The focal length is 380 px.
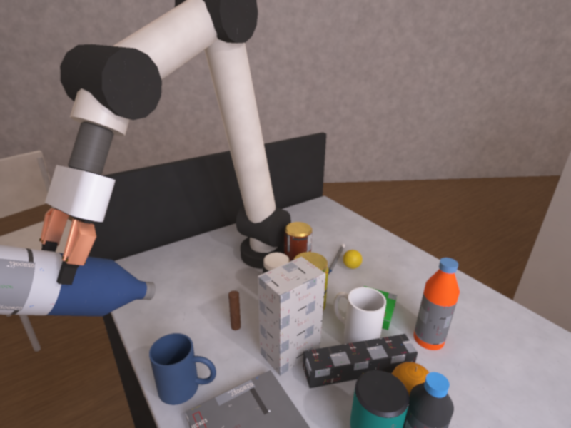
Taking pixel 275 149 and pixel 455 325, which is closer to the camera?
pixel 455 325

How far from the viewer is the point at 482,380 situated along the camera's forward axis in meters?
0.667

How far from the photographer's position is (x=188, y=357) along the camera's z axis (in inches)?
23.30

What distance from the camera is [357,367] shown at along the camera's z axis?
0.649 m

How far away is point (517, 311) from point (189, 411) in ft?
2.323

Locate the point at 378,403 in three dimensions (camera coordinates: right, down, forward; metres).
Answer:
(0.126, 0.255, 0.506)

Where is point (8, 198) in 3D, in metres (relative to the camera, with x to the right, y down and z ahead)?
(-1.409, -0.078, 1.912)

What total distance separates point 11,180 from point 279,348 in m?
1.904

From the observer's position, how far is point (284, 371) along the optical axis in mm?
673

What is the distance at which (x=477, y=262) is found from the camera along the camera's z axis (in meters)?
2.578

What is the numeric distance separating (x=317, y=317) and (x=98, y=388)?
1.485 m

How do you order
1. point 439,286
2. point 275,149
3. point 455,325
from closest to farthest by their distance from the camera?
point 439,286 < point 455,325 < point 275,149

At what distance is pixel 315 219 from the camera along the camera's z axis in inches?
46.44

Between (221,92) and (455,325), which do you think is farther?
(455,325)

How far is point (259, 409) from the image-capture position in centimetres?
59.6

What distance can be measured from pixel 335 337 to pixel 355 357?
0.099m

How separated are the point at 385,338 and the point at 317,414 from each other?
0.605 ft

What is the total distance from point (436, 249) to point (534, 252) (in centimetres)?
88.0

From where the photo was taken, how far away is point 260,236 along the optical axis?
911 millimetres

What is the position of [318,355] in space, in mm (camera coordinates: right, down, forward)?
(58, 249, 658)

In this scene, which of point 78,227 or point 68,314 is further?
point 68,314

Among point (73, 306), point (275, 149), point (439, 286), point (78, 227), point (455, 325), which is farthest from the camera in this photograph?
point (275, 149)

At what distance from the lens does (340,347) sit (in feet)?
2.212
